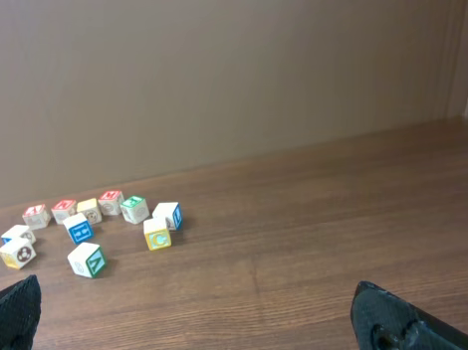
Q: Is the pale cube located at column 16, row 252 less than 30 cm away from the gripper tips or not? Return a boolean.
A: false
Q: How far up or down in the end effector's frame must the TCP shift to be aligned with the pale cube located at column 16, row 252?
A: down by 20.3 cm
